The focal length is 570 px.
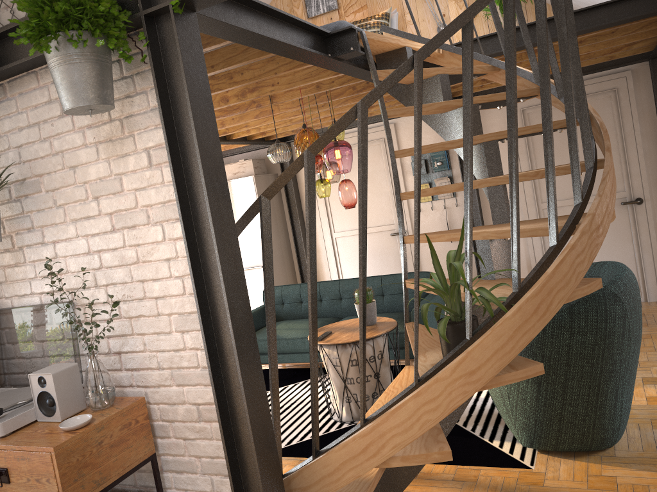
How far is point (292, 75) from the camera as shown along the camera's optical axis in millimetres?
3823

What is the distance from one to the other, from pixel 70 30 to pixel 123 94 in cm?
29

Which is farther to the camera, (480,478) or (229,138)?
(229,138)

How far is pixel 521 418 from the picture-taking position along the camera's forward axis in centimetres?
313

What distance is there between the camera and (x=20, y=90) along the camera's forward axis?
2391 millimetres

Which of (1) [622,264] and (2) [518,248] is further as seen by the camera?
(1) [622,264]

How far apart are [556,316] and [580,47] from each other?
233 centimetres

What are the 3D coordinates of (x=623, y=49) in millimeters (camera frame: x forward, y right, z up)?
(4768, 2478, 1452)

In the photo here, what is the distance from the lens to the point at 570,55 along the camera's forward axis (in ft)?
8.30

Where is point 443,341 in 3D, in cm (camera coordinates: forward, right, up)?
(221, 45, -46)

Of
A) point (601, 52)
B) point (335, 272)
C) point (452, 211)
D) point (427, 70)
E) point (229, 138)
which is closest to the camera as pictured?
point (427, 70)

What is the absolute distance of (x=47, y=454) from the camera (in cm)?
189

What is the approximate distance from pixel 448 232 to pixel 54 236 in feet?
5.90

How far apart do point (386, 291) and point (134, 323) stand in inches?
131

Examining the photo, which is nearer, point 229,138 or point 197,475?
point 197,475

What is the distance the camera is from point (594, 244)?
2205 millimetres

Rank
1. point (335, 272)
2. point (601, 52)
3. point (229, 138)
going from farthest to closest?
point (335, 272) → point (229, 138) → point (601, 52)

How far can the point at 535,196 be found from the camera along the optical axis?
6.02m

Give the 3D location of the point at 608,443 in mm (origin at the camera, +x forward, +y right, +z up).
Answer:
(3029, 1492, -1183)

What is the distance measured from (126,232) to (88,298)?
37 centimetres

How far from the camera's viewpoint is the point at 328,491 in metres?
2.12

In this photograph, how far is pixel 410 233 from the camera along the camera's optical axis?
666 centimetres

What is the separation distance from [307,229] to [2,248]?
1477mm
